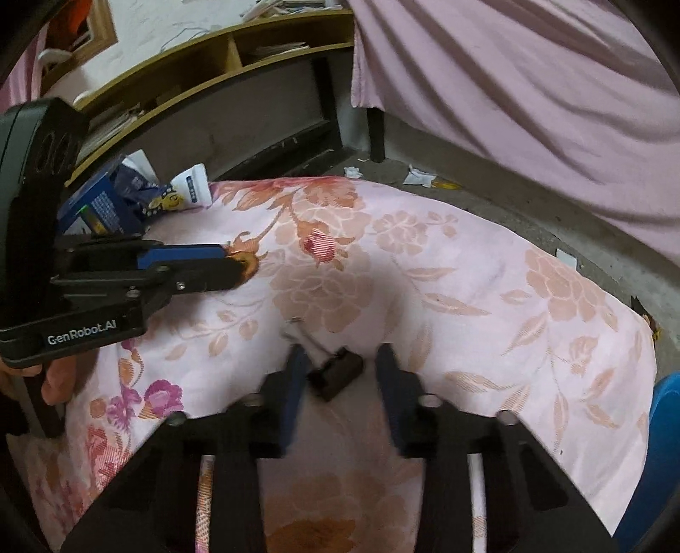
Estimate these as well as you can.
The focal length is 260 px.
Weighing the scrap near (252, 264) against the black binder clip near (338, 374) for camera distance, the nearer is the black binder clip.
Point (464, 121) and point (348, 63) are 61.1 cm apart.
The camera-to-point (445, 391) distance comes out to 10.5 cm.
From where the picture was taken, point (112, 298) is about 7.9 cm away.
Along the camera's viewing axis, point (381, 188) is 18.7 cm out.
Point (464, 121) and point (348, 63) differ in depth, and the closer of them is point (464, 121).
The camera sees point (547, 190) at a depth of 63.6 cm.
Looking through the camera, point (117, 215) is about 16.6 cm away.
